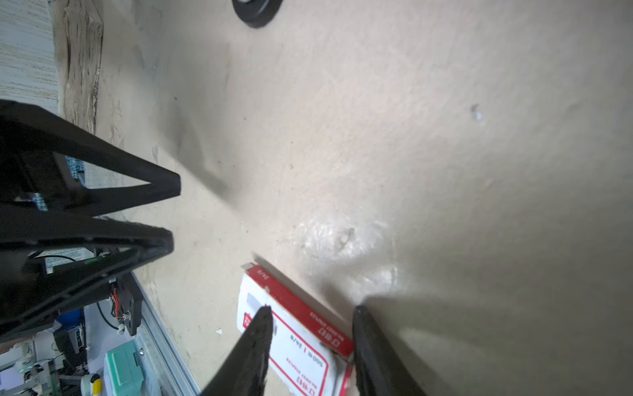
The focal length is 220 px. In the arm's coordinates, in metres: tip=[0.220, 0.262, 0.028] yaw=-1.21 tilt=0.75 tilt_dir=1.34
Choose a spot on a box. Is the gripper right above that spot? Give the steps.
Box: at (311, 348)
Going straight down, the gripper lands at: (330, 305)
Gap right in the image: about -0.003 m
Gap up in the image: about -0.015 m
Image right, in the arm's axes = (cos(yaw), sin(yaw)) = (cos(-1.21), sin(-1.21)) = (0.353, -0.936)
Image up, in the arm's axes = (-sin(yaw), cos(yaw)) = (0.936, 0.353)
Move = gap right * image right + gap up * image up = -0.003 * (0.353, -0.936) + (-0.015) * (0.936, 0.353) = (-0.015, -0.002) m
Target = tip + move = (0.220, 0.262) + (-0.015, -0.002) = (0.205, 0.260) m
Distance to move = sqrt((-0.015)^2 + (-0.002)^2) = 0.015 m
Lined up (within 0.02 m)? 0.015 < 0.02, so yes
